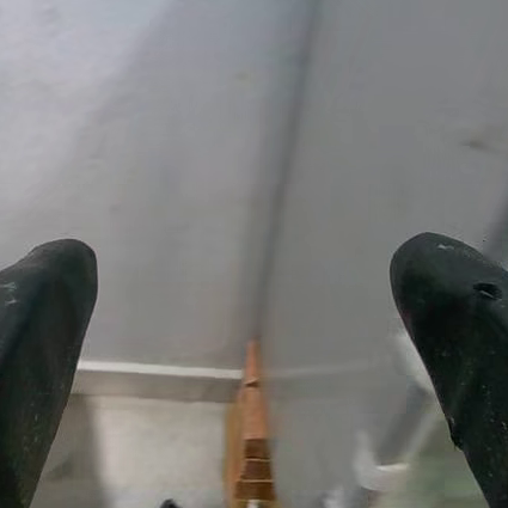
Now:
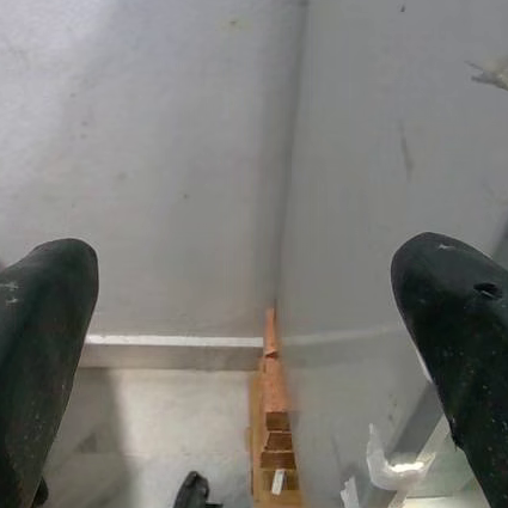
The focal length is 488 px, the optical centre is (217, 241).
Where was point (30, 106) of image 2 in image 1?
[45, 136]
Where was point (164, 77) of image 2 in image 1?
[173, 118]
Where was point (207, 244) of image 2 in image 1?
[197, 275]
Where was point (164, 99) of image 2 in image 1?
[171, 138]
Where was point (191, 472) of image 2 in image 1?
[167, 501]
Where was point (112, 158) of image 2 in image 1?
[117, 188]
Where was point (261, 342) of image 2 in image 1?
[240, 374]
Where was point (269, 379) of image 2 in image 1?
[249, 408]
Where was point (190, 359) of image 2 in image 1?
[169, 388]
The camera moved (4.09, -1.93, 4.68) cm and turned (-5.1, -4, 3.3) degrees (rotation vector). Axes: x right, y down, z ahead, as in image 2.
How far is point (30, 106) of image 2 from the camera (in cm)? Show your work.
Same point in image 1: (45, 136)
Lens distortion: small
Without the rotation = (45, 136) rotated by (5.1, 4, -3.3) degrees = (72, 102)
Parallax in x = 72 - 30 = 42 px
Pixels from centre = 72 - 217 = -145 px
Depth = (focal length × move right - pixels from centre × move ahead) / parallax = (488 × 4.09 - (-145) × 4.68) / 42 = (1995.92 - (-678.6)) / 42 = 2674.52 / 42 = 63.7 cm
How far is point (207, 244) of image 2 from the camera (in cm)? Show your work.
Same point in image 1: (197, 275)
Lens distortion: small
Without the rotation = (197, 275) rotated by (5.1, 4, -3.3) degrees = (232, 232)
Parallax in x = 232 - 207 = 25 px
Pixels from centre = 232 - 217 = 15 px
Depth = (focal length × move right - pixels from centre × move ahead) / parallax = (488 × 4.09 - 15 × 4.68) / 25 = (1995.92 - 70.2) / 25 = 1925.72 / 25 = 77.0 cm
